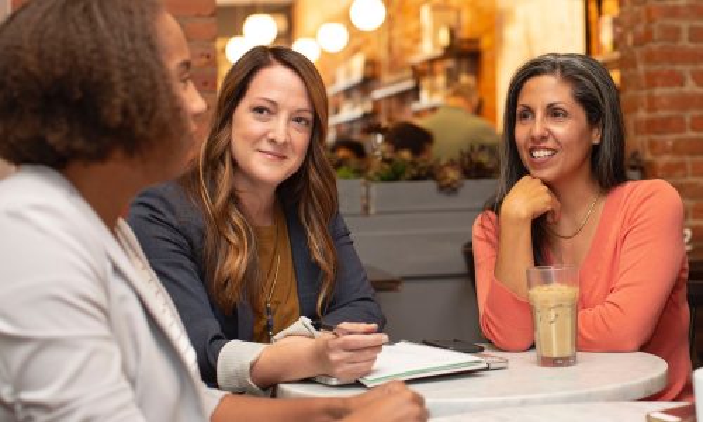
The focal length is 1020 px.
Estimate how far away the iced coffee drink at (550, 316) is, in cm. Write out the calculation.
Opposite edges: (552, 266), (555, 366)
Actual size ≈ 18.5 cm
Apparent size = √((555 − 552)² + (366 − 266)²) = 100 px
Depth = focal length × actual size ÷ apparent size = 1020 × 18.5 ÷ 100 = 188.7 cm
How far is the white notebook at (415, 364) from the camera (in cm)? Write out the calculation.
Opposite edges: (358, 380), (484, 359)
Actual size ≈ 22.0 cm
Apparent size = √((484 − 358)² + (380 − 359)²) = 128 px
Depth = focal length × actual size ÷ apparent size = 1020 × 22.0 ÷ 128 = 175.3 cm
